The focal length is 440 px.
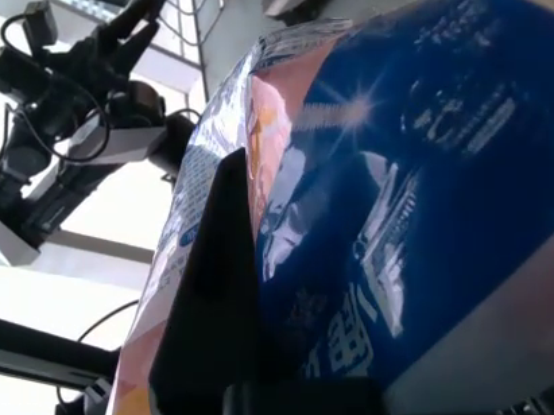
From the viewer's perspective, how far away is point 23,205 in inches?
25.73

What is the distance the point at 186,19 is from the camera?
145.08 inches

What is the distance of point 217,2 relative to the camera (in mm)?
3321

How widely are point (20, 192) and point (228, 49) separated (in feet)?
8.270

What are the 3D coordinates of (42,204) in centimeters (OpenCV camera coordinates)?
(-36.2, -0.5, 65.2)

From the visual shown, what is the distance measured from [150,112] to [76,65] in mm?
121

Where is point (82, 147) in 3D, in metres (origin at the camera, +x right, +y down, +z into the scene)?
(-0.278, -0.086, 0.608)

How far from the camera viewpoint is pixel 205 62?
10.760 ft

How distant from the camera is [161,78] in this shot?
10.433ft

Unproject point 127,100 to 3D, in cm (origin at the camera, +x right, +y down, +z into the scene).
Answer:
(-21.7, -15.6, 61.8)

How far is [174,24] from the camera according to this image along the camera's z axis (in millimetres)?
3536

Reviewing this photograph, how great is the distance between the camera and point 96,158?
1.988 feet

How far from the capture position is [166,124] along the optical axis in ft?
2.170

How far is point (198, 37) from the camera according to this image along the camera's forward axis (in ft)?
11.530
